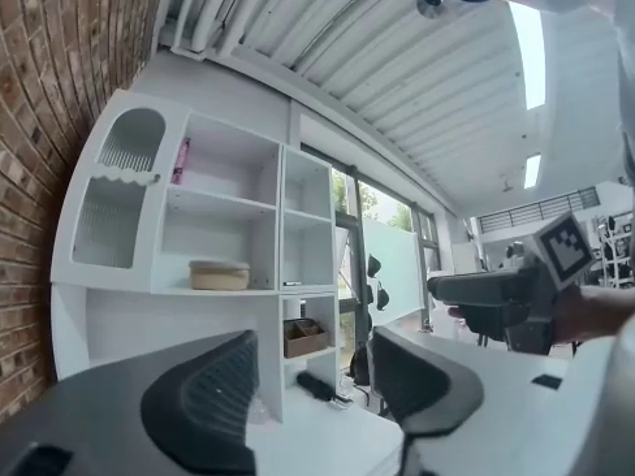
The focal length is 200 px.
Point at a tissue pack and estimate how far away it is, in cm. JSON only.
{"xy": [221, 276], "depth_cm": 60.0}
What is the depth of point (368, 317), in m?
1.85
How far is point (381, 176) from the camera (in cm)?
244.6
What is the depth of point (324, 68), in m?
1.26
